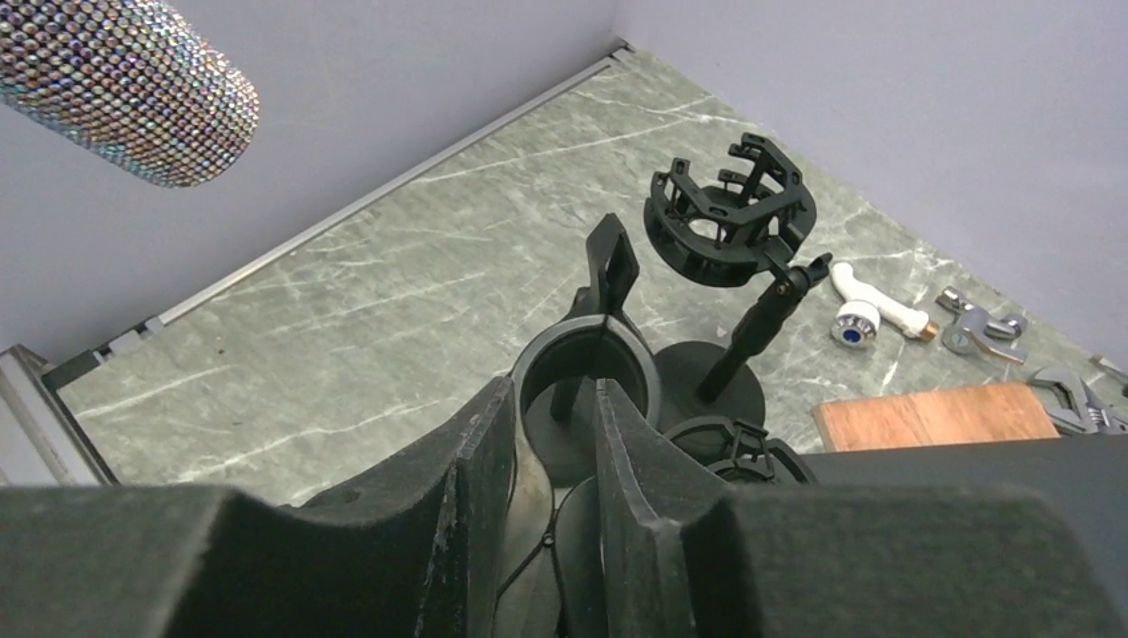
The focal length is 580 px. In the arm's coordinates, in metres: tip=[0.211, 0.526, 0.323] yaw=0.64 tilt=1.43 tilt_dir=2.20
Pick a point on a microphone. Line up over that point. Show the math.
Microphone: pixel (115, 76)
Spot straight below the gripper: (525, 573)
Gap right in the picture: about -0.095 m
Gap up in the picture: about 0.040 m
Picture right, in the arm's axes = (cos(yaw), sin(yaw)) = (cos(0.64), sin(0.64)) = (0.802, 0.597)
Picture up, in the arm's axes = (-sin(yaw), cos(yaw)) = (-0.597, 0.802)
Move = gap right * picture right + gap up * picture up = -0.095 * (0.802, 0.597) + 0.040 * (-0.597, 0.802) = (-0.100, -0.025) m
Target = tip + move = (0.211, 0.526) + (-0.100, -0.025) = (0.111, 0.501) m
Length of the move = sqrt((-0.100)^2 + (-0.025)^2) = 0.103 m
Already lined up (within 0.02 m)? 0.103 >= 0.02, so no
